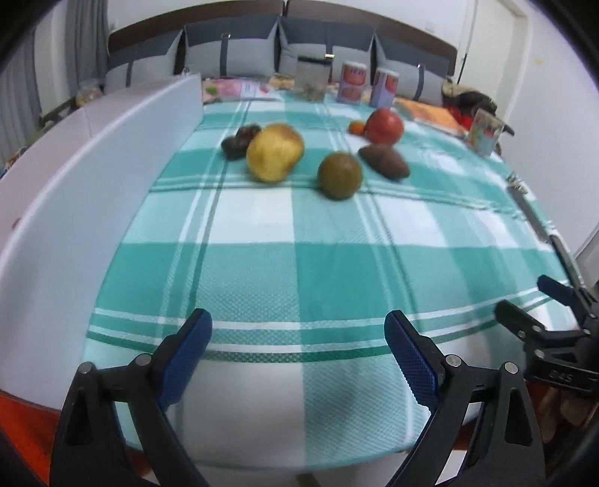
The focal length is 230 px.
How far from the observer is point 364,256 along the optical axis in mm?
197

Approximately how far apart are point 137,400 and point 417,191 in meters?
0.336

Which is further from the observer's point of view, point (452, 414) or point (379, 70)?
point (379, 70)

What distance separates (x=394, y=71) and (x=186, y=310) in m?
1.582

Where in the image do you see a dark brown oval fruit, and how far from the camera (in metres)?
(384,161), 0.273 metres

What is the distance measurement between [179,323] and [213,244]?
0.076 meters

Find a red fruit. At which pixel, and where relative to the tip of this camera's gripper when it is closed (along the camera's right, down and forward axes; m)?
(384,126), offset (0.143, -0.234, 0.189)

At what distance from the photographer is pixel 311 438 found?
0.346 feet

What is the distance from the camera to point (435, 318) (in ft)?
0.532

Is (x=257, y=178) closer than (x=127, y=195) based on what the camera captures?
No

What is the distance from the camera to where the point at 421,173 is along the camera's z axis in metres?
0.313

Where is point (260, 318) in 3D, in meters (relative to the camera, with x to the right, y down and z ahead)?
(-0.025, 0.049, 0.155)

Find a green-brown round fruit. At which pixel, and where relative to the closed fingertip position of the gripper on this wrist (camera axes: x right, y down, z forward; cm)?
[340, 175], offset (4.3, -10.7, 8.8)

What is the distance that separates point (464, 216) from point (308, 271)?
0.805 ft

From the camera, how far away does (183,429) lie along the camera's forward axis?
0.098 metres

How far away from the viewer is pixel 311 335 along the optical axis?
15.0 cm

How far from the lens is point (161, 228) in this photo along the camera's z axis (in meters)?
0.199

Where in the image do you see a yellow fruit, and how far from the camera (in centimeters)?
(275, 152), 21.4 centimeters

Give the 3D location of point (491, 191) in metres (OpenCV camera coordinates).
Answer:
(0.390, -0.114, 0.328)

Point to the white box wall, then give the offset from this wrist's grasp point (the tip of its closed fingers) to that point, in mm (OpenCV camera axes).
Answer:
[112, 150], offset (-169, -125, 17)

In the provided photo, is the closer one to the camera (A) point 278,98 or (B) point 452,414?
(B) point 452,414

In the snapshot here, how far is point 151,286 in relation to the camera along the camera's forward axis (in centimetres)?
16.0
